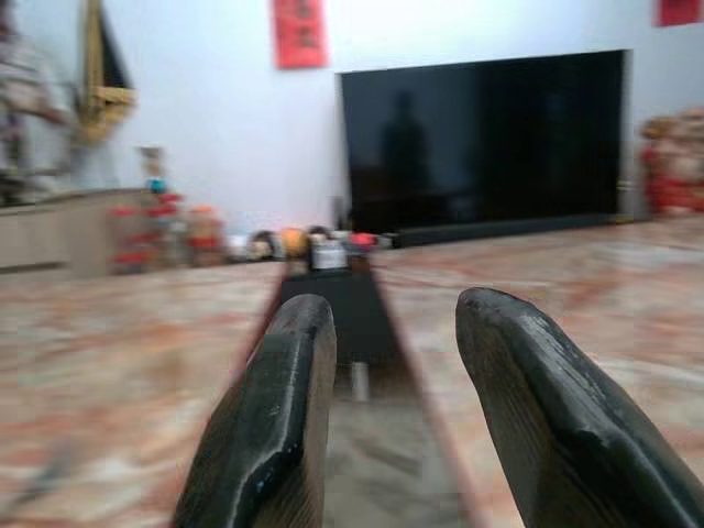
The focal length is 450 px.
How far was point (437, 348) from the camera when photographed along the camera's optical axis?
0.481 metres

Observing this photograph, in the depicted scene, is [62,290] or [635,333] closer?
[635,333]

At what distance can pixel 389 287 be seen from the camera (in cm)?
75.7

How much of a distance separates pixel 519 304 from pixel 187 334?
571mm

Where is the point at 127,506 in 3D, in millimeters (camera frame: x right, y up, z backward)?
(-145, -158, -287)

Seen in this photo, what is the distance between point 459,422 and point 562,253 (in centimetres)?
65.1

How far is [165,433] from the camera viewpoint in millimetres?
364

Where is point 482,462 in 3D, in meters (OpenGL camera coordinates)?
(0.088, -0.137, -0.301)

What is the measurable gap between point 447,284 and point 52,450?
57.2 centimetres

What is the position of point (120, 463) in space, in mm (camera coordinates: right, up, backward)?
(-173, -151, -330)

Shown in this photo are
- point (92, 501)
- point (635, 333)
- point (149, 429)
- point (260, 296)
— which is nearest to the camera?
point (92, 501)

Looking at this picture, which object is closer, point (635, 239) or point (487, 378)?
point (487, 378)

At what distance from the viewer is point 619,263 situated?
2.688 feet

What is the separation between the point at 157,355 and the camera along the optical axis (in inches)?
20.52

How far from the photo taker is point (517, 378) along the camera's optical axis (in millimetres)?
69

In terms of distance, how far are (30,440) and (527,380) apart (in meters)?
0.445

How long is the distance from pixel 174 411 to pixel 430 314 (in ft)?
1.099

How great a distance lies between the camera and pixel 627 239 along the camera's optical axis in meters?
0.927

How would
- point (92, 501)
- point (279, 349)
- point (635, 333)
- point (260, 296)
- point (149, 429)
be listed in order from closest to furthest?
1. point (279, 349)
2. point (92, 501)
3. point (149, 429)
4. point (635, 333)
5. point (260, 296)

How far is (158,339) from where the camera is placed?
57.8 centimetres

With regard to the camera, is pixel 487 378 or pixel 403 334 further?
pixel 403 334

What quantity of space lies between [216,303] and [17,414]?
371mm

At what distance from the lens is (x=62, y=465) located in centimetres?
33.4
